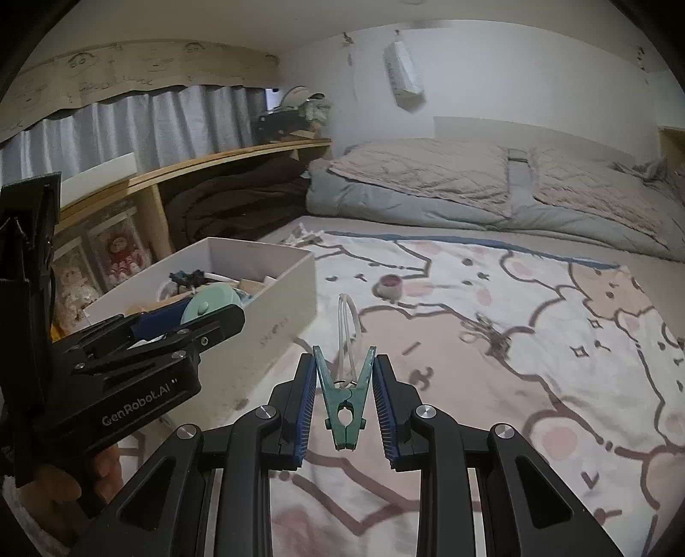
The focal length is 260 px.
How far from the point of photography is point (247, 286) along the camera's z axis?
0.394m

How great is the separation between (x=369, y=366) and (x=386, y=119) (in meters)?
1.350

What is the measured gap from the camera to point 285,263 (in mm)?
436

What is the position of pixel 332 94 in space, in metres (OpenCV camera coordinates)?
(-0.062, -1.073, 1.114)

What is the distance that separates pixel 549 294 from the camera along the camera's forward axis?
0.395m

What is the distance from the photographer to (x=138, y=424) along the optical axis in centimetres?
6.8

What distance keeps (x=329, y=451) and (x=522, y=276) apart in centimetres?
48.9

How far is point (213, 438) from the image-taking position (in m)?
0.067

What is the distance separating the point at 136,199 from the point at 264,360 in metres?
0.645

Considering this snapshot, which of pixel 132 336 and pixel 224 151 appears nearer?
pixel 132 336

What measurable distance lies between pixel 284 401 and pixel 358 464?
0.175 metres

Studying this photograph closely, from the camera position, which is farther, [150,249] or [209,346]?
[150,249]

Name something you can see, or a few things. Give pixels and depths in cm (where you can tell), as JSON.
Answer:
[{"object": "bear-print blanket", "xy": [535, 343], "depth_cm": 30.3}, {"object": "green clothespin", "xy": [343, 407]}]

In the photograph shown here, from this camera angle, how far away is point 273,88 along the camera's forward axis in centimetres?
114.2

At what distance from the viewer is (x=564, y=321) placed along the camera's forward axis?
0.325 metres

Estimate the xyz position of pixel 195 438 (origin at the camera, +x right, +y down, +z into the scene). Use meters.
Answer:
(-0.044, 0.042, 0.060)

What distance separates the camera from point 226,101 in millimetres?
917

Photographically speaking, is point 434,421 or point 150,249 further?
point 150,249
